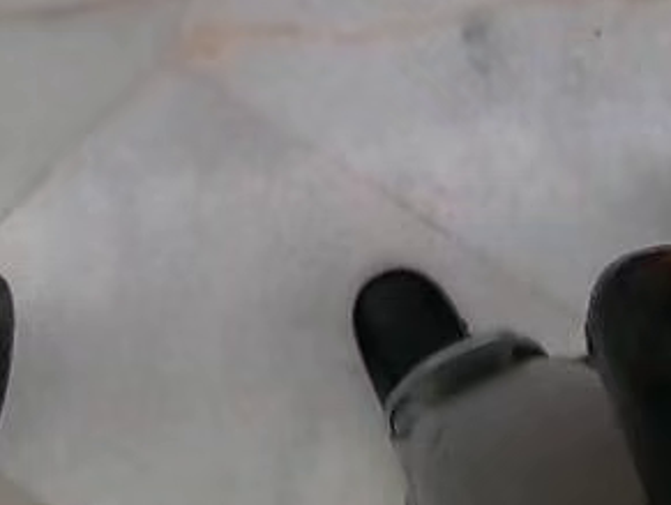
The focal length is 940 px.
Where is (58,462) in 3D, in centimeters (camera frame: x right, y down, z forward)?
(-19.1, 14.6, 63.7)

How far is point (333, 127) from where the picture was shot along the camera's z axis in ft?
2.04

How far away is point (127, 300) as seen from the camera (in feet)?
2.07

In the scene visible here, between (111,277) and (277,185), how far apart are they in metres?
0.13

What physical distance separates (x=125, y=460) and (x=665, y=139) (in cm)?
41.5

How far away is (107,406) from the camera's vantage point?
2.081ft

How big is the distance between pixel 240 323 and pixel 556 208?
22.0 cm

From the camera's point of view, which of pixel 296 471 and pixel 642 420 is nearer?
pixel 642 420

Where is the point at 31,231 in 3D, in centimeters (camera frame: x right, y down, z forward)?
(-20.9, -1.4, 62.9)

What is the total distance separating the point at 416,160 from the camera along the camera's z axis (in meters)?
0.62

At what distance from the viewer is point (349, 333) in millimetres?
629

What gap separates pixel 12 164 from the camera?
627 mm

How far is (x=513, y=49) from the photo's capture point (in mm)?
620

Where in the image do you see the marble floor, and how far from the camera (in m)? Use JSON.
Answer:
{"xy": [144, 104], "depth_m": 0.623}

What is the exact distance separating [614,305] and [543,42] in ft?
1.80

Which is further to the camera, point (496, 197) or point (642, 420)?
point (496, 197)

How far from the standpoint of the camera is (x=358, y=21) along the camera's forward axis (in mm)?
619

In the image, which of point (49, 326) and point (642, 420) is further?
point (49, 326)
